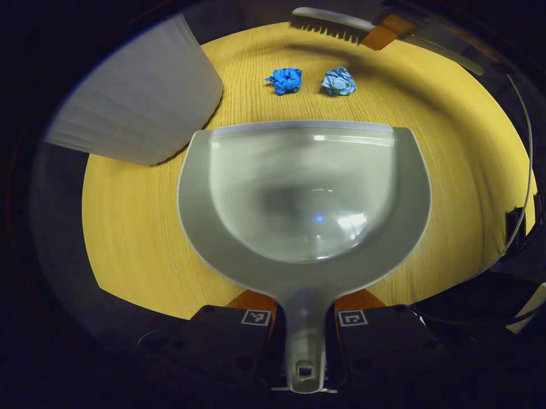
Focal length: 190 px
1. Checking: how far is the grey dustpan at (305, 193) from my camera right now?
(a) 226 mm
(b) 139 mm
b
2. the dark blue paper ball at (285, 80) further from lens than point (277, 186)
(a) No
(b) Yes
b
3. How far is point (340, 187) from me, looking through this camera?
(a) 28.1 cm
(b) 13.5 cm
b
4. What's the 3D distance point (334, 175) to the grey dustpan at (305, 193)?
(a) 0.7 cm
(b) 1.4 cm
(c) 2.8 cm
c
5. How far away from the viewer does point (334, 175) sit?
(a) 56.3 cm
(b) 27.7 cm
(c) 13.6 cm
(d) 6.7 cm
c
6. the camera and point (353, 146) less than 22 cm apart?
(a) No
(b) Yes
b
